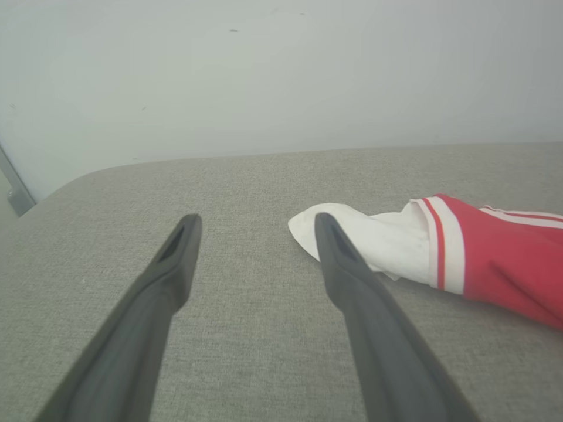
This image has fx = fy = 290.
**Camera-wise, the pale wall located at (270, 77) or the spot at (392, 262), which is closer?**
spot at (392, 262)

**Need depth of the spot at (390, 258) from the camera. Give it in cm.**
20.1

**From the camera, how far is the spot at (258, 356) in cm?**
17.9

**closest to cam between the spot at (509, 347) and the spot at (348, 160)?**
spot at (509, 347)

**What's the distance to the spot at (40, 215) from the camera position in cm?**
34.8

**From where this photo was taken, how far away is the spot at (424, 286) in cm?**
20.8

